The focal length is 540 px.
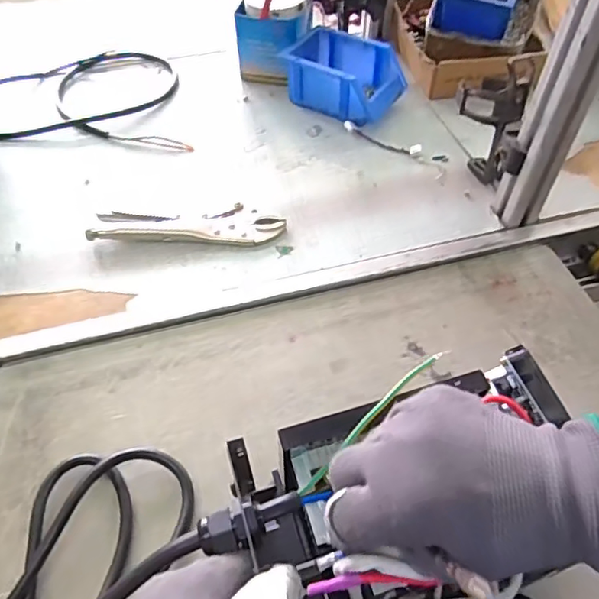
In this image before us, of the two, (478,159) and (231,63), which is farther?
(231,63)

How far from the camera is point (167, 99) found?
79.8 cm

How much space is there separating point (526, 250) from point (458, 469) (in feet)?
1.50

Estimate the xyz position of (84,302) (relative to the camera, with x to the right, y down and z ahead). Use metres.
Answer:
(-0.220, 0.003, 0.557)

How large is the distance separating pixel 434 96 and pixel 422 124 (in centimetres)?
7.0

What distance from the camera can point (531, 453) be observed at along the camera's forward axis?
0.795ft

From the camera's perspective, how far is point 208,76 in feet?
2.73

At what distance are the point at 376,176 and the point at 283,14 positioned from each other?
0.892 ft

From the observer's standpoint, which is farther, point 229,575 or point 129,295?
point 129,295

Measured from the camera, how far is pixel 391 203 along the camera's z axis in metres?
0.65

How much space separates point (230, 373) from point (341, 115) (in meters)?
0.41

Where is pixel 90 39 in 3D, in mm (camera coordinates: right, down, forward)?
(-465, -580, 1210)

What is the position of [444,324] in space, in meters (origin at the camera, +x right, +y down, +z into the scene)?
(0.148, 0.025, 0.553)

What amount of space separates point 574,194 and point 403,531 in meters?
0.54

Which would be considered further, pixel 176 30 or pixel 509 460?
pixel 176 30

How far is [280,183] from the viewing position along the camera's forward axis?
2.192 feet

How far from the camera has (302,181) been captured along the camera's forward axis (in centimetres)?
67.3

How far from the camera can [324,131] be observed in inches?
29.11

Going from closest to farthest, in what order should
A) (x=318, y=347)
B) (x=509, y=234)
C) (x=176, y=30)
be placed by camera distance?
(x=318, y=347)
(x=509, y=234)
(x=176, y=30)

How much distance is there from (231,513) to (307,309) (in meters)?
0.30

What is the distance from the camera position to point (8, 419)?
1.588ft

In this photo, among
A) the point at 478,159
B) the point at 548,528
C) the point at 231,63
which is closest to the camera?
the point at 548,528

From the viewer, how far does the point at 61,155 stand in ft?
2.32
